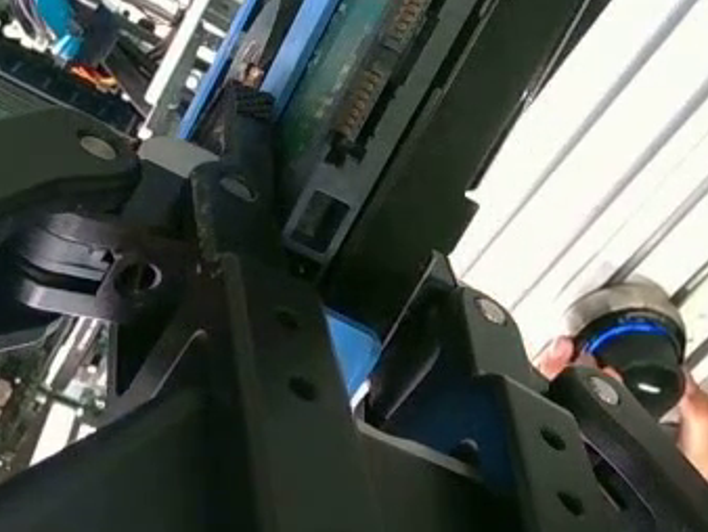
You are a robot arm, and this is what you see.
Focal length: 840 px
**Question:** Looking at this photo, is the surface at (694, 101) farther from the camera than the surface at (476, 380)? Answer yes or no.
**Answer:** Yes.

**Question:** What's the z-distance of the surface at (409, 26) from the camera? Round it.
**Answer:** 12 cm.

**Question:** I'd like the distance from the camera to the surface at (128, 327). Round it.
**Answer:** 11 cm.

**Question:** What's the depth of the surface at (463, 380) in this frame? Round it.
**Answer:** 11 cm.

